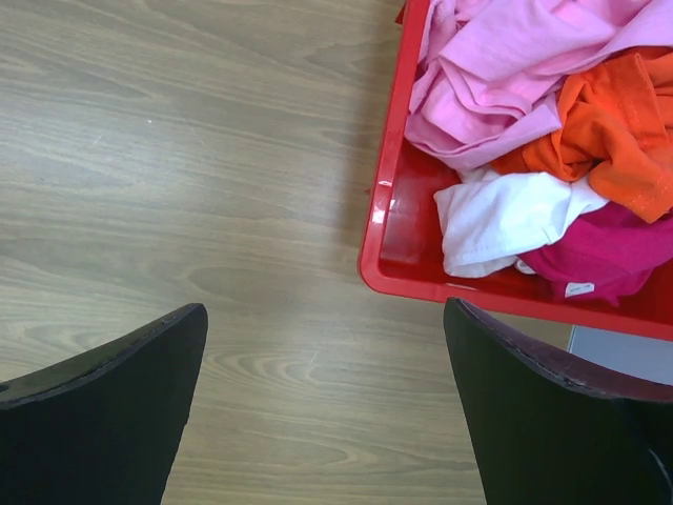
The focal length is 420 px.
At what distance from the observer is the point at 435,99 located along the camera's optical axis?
1.029ft

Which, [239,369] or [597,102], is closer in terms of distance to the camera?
[597,102]

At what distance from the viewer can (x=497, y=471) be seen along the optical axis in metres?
0.10

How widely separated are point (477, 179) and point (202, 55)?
246 millimetres

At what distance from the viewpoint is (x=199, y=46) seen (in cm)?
33.4

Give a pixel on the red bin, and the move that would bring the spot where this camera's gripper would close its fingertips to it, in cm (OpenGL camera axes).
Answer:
(381, 242), offset (3.5, 2.8, -14.5)

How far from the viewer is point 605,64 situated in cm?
28.8

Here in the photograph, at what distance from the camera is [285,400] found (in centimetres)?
37.6

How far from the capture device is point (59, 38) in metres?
0.32

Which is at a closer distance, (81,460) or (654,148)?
(81,460)

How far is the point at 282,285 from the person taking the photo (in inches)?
14.36

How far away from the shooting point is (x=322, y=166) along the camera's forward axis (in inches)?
14.14

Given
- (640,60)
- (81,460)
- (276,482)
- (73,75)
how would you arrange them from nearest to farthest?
(81,460) < (640,60) < (73,75) < (276,482)

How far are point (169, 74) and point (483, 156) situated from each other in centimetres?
25.5

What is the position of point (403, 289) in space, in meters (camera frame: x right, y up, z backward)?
(0.047, -0.025, -0.304)

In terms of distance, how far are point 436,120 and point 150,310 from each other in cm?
27.9

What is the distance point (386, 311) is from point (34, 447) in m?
0.33

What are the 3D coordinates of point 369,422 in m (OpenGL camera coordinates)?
(0.029, -0.157, -0.390)
